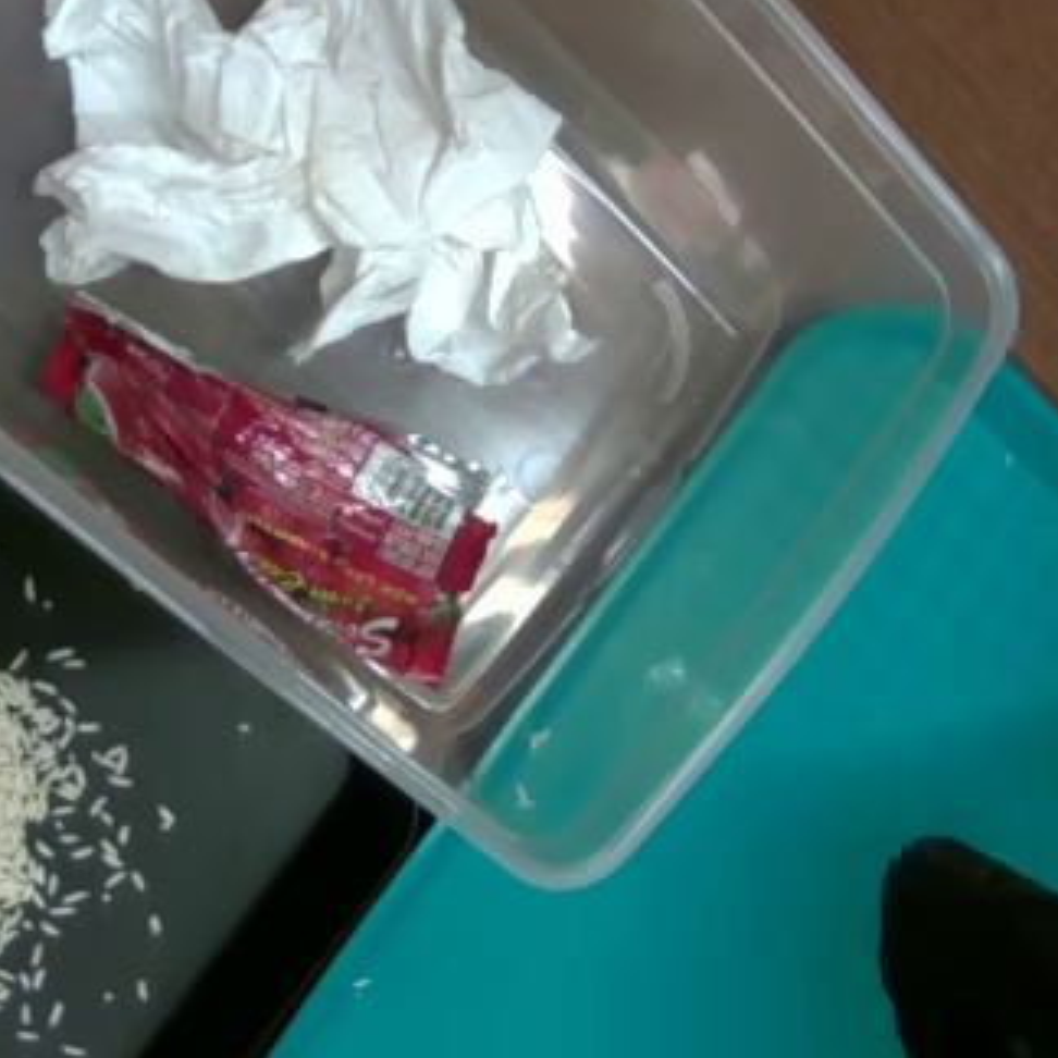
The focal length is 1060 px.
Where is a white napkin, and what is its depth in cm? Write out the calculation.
Location: (308, 135)
Opposite edges: (37, 187), (553, 133)
Size in the image = √((553 − 37)² + (187 − 133)²) = 519 px
Real size ≈ 13.3 cm
Depth = focal length × real size ÷ size in the image = 1060 × 13.3 ÷ 519 = 27.2 cm
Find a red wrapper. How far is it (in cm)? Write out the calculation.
Location: (337, 511)
Opposite edges: (42, 378), (466, 589)
Size in the image = √((466 − 42)² + (589 − 378)²) = 474 px
Real size ≈ 13.0 cm
Depth = focal length × real size ÷ size in the image = 1060 × 13.0 ÷ 474 = 29.1 cm
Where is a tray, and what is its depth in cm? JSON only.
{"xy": [1049, 706], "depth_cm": 38.6}
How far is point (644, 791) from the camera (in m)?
0.242
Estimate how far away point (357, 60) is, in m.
0.266
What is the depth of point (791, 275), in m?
0.335
